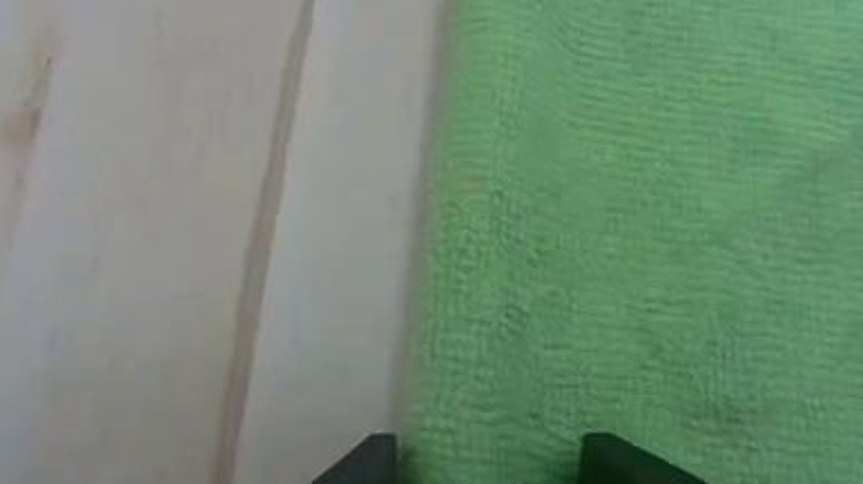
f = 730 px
- Camera view: the green towel at pixel column 779, row 266 left or right of the gripper?
- Right.
- The green towel at pixel column 779, row 266: how far in front of the fingers, along the direction the hand points?
- 2.2 centimeters.
